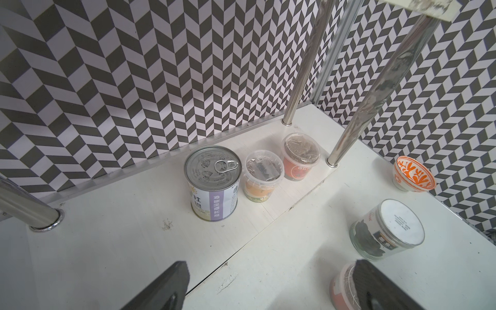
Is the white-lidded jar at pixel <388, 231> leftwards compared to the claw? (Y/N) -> N
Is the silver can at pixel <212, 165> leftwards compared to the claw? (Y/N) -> Y
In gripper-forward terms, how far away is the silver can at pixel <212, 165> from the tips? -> 14.8 cm
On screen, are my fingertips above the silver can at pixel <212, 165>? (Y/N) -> N
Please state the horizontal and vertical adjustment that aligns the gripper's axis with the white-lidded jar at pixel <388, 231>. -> 21.8 cm to the right, then 14.4 cm down
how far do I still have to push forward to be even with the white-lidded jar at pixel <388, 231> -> 16.1 cm
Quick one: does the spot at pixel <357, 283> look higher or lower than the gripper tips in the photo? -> lower
